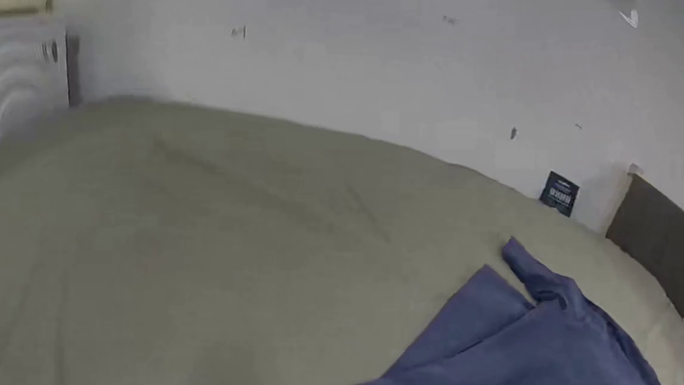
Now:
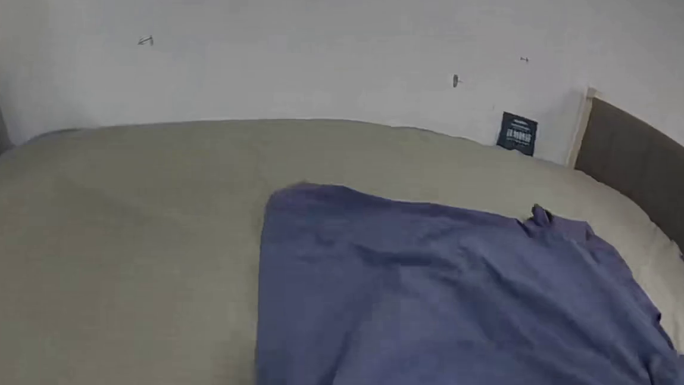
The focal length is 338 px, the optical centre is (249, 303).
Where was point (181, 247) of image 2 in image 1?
[281, 219]
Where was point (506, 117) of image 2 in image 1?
[552, 176]
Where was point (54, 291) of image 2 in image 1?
[156, 228]
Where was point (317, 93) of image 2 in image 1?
[386, 118]
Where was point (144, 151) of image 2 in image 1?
[227, 132]
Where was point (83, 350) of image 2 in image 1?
[193, 284]
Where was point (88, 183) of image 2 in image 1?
[178, 147]
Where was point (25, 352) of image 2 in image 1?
[127, 275]
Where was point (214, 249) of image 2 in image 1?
[310, 227]
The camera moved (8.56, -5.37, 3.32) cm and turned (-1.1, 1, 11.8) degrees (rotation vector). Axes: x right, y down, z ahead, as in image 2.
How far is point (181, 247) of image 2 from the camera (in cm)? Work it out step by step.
Same point in image 1: (281, 219)
Lens distortion: small
Corrected for the turn = (281, 219) rotated by (1.1, -1, -11.8) degrees = (257, 208)
Disparity in x = 257 - 181 = 76 px
Pixels from centre = 257 - 249 = 8 px
Depth = (focal length * move right - pixels from centre * move ahead) / disparity = (338 * 8.56 - 8 * 3.32) / 76 = (2893.28 - 26.56) / 76 = 2866.72 / 76 = 37.7 cm
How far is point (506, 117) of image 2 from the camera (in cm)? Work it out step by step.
Same point in image 1: (552, 176)
Lens distortion: too large to triangulate
Estimated depth ~ 83.6 cm
